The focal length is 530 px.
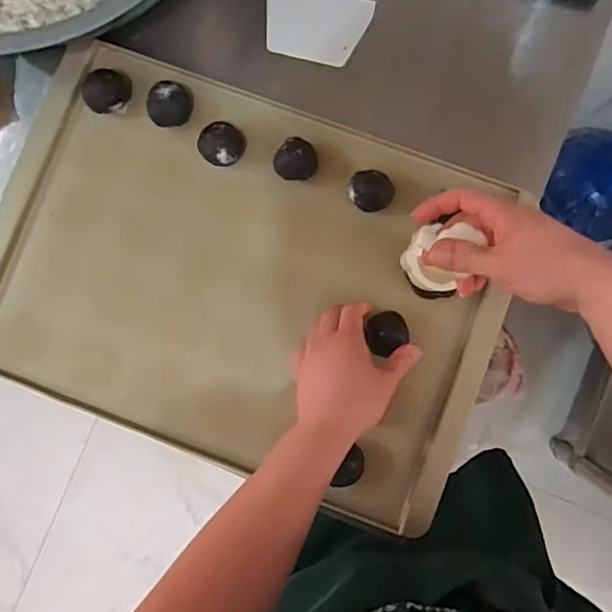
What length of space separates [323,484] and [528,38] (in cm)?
56.4

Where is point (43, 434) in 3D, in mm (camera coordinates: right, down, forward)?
(-644, 314, 1391)

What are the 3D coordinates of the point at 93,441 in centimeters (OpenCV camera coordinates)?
(-53.4, 33.9, 141.7)

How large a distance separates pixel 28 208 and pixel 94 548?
1169mm

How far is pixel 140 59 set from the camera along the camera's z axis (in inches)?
24.31

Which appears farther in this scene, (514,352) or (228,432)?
(514,352)

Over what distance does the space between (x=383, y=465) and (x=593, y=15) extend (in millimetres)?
562

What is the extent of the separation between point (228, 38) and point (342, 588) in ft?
2.162

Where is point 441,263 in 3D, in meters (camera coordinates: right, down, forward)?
(0.105, -0.033, 0.397)

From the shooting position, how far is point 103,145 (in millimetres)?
596

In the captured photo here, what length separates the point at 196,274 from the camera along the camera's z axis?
0.588 metres

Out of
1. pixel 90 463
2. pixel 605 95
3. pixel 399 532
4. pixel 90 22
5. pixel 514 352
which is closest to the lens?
pixel 90 22

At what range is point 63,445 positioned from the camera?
1404mm

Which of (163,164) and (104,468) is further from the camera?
(104,468)

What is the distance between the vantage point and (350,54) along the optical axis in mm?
596

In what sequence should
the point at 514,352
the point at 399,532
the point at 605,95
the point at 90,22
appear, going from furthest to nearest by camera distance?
1. the point at 514,352
2. the point at 605,95
3. the point at 399,532
4. the point at 90,22

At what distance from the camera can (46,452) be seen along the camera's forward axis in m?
1.408

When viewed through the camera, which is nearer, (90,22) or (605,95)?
(90,22)

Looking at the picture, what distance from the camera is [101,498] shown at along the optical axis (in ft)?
4.761

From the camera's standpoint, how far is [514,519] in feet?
2.147

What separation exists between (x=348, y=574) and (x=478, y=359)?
9.77 inches

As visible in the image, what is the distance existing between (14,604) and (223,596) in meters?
1.490

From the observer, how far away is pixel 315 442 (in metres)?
0.439
